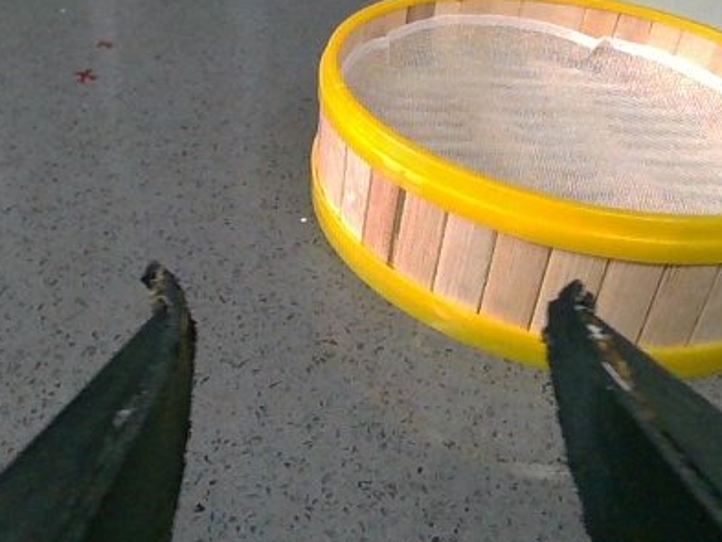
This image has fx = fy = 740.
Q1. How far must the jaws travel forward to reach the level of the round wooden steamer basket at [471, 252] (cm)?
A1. 12.4 centimeters

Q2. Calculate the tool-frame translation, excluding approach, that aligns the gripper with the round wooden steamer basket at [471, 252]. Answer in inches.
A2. right: 2.0 inches / down: 3.2 inches

